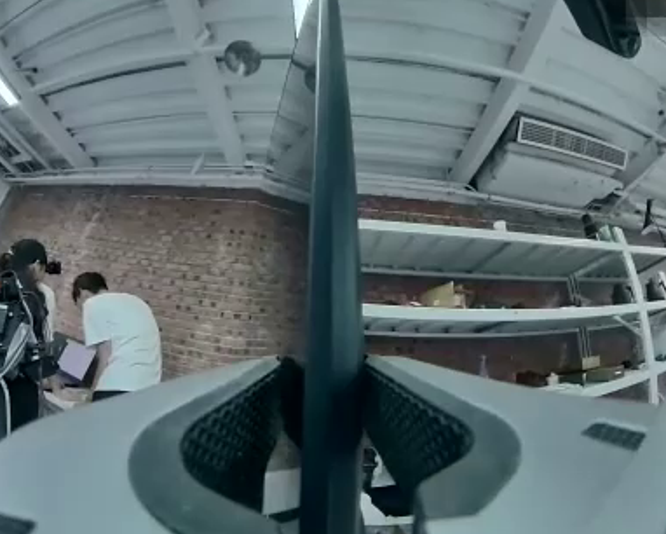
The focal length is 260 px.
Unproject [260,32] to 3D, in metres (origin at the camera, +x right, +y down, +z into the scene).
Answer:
(-0.429, -1.418, 1.191)

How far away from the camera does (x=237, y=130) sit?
1.946m

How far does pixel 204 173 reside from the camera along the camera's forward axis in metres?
1.994

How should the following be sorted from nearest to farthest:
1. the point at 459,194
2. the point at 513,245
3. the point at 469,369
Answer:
the point at 513,245 → the point at 469,369 → the point at 459,194

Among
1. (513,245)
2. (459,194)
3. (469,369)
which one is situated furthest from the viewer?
(459,194)

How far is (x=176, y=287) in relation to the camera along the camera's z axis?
180.1cm

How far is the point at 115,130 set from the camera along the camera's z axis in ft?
6.183

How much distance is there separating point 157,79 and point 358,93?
1.547 m

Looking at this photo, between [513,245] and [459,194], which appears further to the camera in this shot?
[459,194]

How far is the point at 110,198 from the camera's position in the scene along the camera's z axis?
2.063m

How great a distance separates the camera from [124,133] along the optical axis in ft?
6.365

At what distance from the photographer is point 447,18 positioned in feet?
3.477

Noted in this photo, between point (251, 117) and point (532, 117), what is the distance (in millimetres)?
2261

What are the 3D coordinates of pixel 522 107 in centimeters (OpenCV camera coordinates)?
(146.8, -116.3, 154.9)

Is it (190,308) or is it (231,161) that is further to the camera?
(231,161)

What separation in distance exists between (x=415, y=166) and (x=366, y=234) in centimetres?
131.4

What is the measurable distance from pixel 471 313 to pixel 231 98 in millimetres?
2111

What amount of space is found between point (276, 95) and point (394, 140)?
1.023 metres

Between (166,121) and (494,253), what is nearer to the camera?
(494,253)

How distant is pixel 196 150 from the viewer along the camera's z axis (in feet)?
7.204

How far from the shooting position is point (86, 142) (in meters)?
1.984

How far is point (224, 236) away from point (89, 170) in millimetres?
2011

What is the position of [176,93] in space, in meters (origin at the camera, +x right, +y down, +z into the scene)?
(-1.227, -1.343, 1.592)
